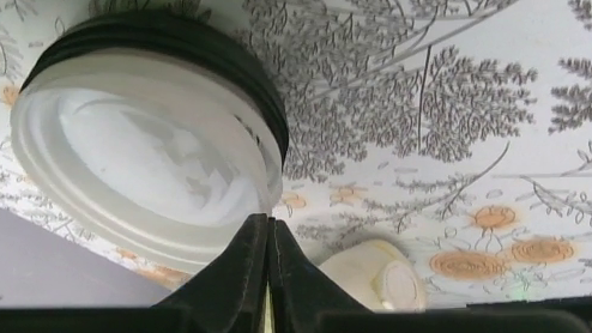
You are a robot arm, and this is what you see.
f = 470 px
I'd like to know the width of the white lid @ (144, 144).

For the white lid @ (144, 144), the width is 0.082 m.

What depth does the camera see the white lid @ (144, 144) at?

The white lid @ (144, 144) is at a depth of 0.158 m.

